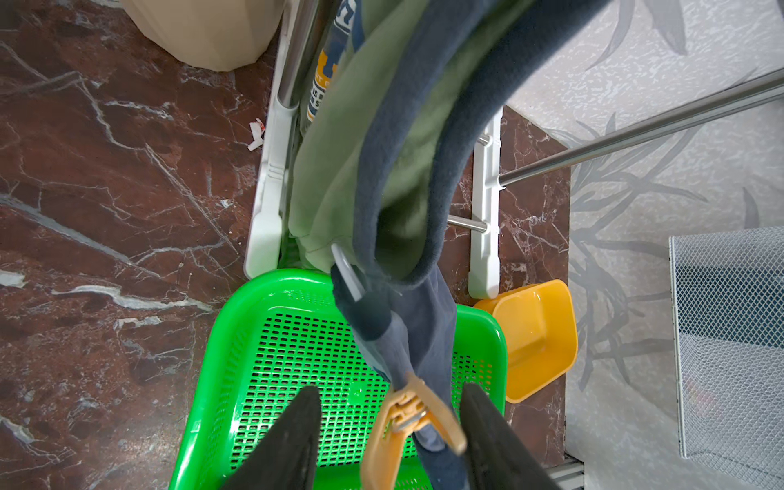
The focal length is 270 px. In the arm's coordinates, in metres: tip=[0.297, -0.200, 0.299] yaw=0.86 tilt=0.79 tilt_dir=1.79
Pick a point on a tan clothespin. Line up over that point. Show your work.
Tan clothespin: at (407, 423)
Spot straight below the gripper: (271, 316)
Error right in the picture: about 0.011 m
Error up in the picture: about -0.011 m
Picture right, in the arm's axes = (cos(yaw), sin(yaw)) = (cos(0.86), sin(0.86)) = (0.652, 0.758)
Picture up, in the arm's axes = (-sin(yaw), cos(yaw)) = (-0.758, 0.652)
Move = error right * picture right + error up * picture up = 0.011 * (0.652, 0.758) + (-0.011) * (-0.758, 0.652) = (0.016, 0.001) m
New position = tip + move = (0.297, -0.200) + (0.016, 0.001) = (0.313, -0.199) m
Distance to move = sqrt(0.016^2 + 0.001^2) = 0.016 m
Lined up to begin with (within 0.02 m)? 0.016 < 0.02, so yes
